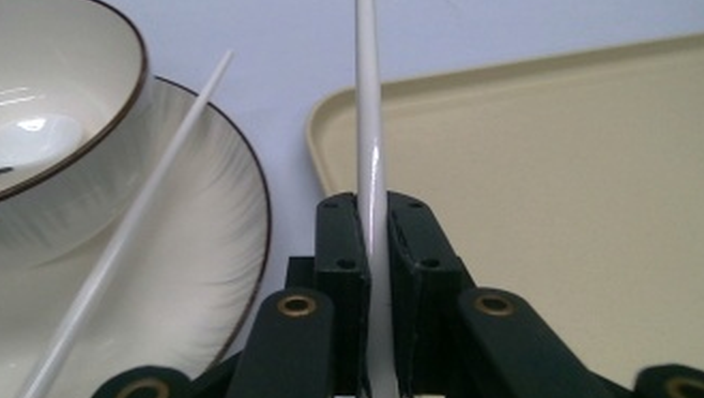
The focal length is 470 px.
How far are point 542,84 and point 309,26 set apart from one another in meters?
0.15

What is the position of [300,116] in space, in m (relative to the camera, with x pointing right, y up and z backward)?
(-0.028, 0.044, -0.245)

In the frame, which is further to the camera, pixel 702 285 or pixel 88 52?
pixel 702 285

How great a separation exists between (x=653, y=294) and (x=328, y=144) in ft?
0.51

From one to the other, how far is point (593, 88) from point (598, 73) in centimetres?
1.6

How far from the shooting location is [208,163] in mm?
201

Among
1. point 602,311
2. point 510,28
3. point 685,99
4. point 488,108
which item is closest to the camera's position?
point 602,311

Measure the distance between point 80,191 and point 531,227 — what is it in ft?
0.59

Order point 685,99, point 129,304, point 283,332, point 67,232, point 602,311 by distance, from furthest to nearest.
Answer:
point 685,99, point 602,311, point 129,304, point 67,232, point 283,332

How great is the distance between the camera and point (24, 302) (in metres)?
0.16

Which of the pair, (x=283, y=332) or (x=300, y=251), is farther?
(x=300, y=251)

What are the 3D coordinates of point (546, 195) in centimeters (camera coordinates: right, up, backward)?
(9.2, 0.1, -22.7)

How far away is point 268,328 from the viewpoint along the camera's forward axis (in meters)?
0.07

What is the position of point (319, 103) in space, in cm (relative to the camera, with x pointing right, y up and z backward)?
(-1.6, 4.8, -23.3)

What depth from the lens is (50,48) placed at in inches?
6.97

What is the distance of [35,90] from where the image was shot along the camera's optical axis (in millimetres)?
181

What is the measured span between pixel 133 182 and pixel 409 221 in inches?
4.17

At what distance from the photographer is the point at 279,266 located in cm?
19.0

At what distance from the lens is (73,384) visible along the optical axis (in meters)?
0.15

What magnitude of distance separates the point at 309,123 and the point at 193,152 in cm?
5.6

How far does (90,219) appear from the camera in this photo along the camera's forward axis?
0.14m

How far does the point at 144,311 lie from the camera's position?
166mm

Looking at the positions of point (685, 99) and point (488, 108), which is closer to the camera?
point (488, 108)
